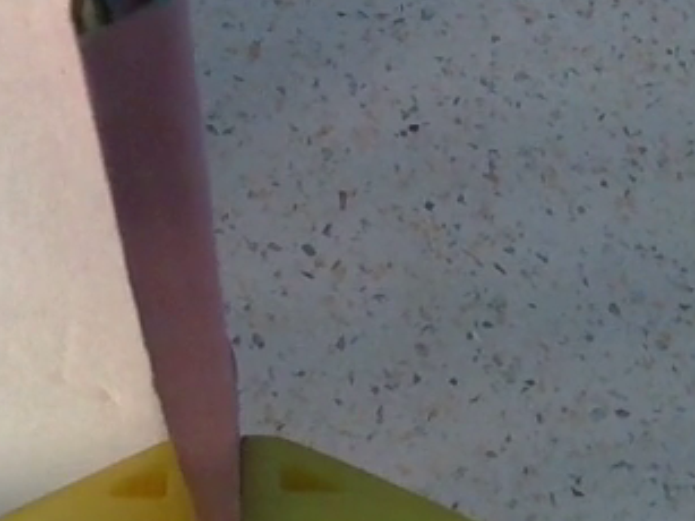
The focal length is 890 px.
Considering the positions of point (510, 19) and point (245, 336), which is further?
point (510, 19)

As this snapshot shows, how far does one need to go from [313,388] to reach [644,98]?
124 mm

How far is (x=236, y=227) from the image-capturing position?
0.20 meters

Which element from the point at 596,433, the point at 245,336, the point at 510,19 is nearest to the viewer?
the point at 245,336

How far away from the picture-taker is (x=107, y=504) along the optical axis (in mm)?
77

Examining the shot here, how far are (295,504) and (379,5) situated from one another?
0.18m

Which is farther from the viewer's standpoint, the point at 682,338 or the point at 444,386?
the point at 682,338

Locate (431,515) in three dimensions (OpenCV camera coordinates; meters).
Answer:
(0.007, 0.021, 0.078)

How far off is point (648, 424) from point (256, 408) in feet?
0.31

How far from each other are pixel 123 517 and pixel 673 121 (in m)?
0.21

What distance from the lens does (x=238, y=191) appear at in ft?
0.67

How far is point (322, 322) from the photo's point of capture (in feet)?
0.67

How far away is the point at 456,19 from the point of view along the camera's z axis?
9.33 inches

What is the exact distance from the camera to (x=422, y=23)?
23.4 cm

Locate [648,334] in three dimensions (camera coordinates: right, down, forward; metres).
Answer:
(0.072, 0.017, 0.230)

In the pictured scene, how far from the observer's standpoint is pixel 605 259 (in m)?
0.23

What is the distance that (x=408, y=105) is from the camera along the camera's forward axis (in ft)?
0.74

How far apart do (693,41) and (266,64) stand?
0.414ft

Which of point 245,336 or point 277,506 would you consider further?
point 245,336

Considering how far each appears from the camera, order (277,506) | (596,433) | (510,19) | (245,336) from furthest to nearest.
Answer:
(510,19)
(596,433)
(245,336)
(277,506)

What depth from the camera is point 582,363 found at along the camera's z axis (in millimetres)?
223

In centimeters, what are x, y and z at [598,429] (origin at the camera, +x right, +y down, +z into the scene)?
(5.7, 3.8, 21.9)

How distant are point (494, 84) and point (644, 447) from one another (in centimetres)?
9.4
